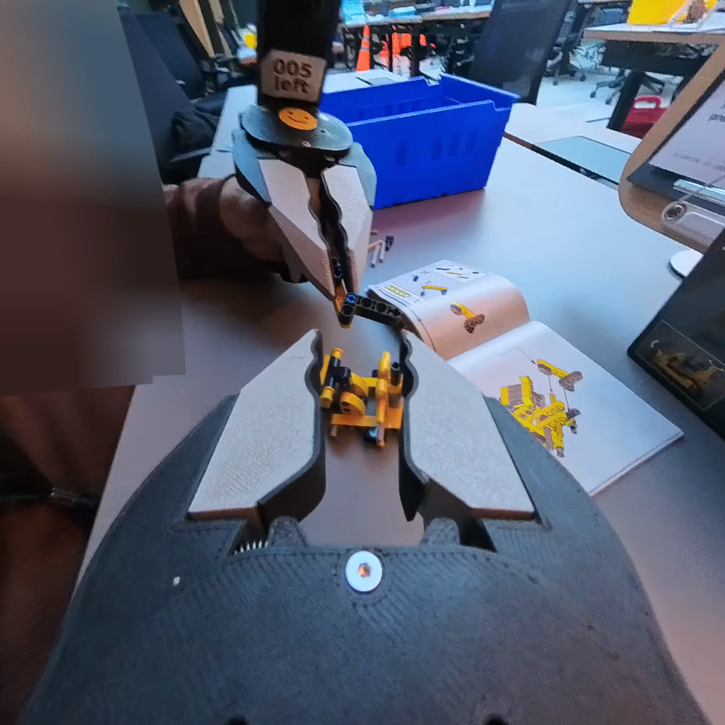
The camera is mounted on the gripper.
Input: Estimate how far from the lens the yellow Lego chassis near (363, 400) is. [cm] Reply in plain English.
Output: Its depth is about 21.3cm.
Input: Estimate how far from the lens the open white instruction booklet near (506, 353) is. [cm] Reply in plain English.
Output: Its depth is about 23.5cm.
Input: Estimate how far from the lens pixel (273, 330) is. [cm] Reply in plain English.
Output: Its depth is about 28.1cm.
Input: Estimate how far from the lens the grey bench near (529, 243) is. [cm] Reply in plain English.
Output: Its depth is about 34.1cm.
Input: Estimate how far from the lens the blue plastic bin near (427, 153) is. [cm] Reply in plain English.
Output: Its depth is about 38.0cm.
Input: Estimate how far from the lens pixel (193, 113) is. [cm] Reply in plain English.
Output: Its depth is about 106.3cm.
